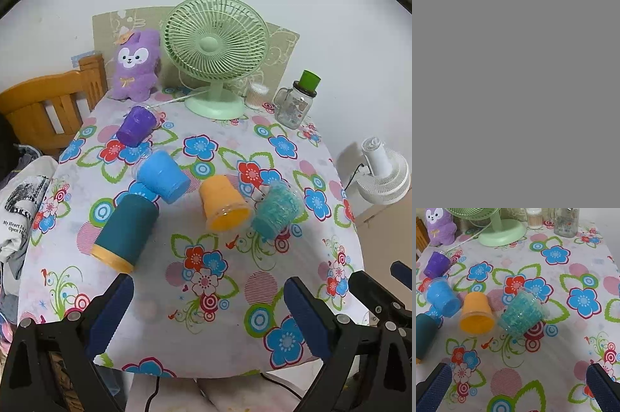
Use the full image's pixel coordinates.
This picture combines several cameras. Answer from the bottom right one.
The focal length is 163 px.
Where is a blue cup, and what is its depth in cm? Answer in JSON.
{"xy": [442, 297], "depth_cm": 33.7}
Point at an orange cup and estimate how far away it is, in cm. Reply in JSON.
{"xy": [476, 313], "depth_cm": 27.9}
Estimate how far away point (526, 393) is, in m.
0.27
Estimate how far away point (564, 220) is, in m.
0.42
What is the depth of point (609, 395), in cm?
7.4
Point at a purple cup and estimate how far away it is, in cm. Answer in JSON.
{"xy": [437, 264], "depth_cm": 42.3}
